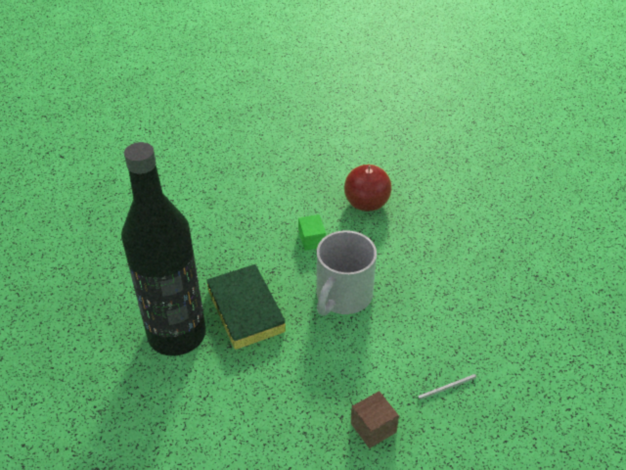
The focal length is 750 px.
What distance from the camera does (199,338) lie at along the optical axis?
963 millimetres

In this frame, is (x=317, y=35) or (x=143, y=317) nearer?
(x=143, y=317)

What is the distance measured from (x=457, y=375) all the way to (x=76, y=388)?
46.8cm

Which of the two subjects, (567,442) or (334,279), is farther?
(334,279)

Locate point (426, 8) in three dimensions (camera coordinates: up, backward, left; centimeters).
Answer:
(47.5, -157.7, -23.9)

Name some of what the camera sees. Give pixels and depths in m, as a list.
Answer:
- block (311, 231): 1.074 m
- cube (374, 419): 0.851 m
- mug (345, 285): 0.965 m

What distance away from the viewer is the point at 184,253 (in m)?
0.851

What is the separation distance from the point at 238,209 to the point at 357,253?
0.732 feet

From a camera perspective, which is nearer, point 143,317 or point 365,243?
point 143,317

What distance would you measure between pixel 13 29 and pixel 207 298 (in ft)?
2.696

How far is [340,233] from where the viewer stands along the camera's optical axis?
1.003 metres

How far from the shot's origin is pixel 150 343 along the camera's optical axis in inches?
37.94

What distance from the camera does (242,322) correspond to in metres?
0.966

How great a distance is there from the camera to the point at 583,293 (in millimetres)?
1032

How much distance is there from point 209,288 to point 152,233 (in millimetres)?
208

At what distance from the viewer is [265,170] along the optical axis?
47.68 inches

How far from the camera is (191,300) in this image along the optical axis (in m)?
0.907

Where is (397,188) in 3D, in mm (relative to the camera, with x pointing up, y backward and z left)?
(73, -1182, -133)
